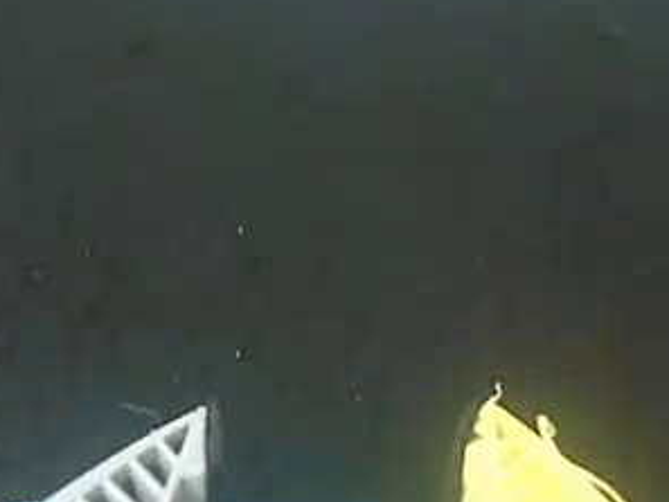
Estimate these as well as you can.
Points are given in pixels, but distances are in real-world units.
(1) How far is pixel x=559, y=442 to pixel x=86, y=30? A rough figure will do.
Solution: Approximately 273 mm
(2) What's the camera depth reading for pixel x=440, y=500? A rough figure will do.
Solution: Approximately 283 mm
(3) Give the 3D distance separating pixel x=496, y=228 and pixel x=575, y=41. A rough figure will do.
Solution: Approximately 109 mm
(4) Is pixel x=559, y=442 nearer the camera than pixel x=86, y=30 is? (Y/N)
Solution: Y
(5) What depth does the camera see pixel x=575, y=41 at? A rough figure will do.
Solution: Approximately 415 mm
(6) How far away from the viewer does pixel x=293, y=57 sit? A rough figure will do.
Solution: Approximately 421 mm
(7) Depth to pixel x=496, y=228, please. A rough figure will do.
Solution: Approximately 349 mm
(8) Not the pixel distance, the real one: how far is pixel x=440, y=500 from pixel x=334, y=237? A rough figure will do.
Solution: Approximately 105 mm
